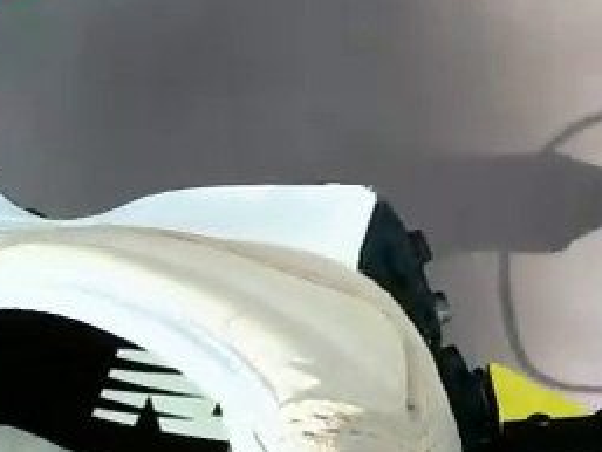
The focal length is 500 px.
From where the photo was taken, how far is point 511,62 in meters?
0.399

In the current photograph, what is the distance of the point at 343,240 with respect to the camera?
0.376 ft

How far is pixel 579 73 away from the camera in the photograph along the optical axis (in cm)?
39.5

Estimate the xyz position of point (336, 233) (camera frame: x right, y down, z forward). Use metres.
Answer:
(0.008, 0.002, 0.116)

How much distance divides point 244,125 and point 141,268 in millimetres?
353

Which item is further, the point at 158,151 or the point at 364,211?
the point at 158,151

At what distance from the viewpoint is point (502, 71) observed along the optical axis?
1.316ft

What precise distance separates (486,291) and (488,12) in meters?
0.259

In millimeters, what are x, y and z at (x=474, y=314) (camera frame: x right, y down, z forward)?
(158, 85, 437)

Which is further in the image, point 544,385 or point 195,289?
point 544,385

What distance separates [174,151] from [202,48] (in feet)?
0.304

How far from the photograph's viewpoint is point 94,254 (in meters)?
0.087

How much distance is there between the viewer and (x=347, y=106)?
416 mm

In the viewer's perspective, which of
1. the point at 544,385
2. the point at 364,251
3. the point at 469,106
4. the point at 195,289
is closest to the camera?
the point at 195,289

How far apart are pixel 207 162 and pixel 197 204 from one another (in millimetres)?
314

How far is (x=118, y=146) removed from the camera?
0.434 meters

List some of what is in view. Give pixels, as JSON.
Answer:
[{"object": "shoe", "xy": [127, 380]}]

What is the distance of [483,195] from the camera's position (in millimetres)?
419
